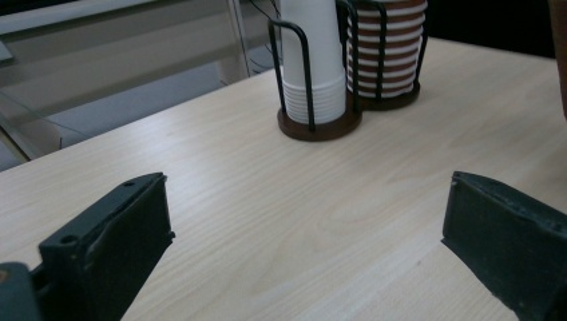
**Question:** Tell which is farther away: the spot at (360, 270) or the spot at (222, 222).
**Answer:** spot at (222, 222)

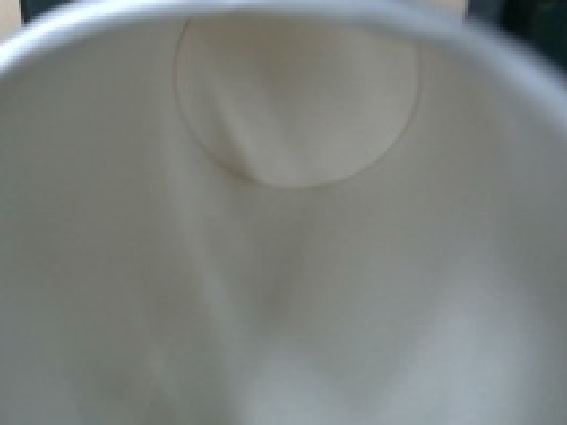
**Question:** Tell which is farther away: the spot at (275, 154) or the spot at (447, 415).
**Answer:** spot at (275, 154)

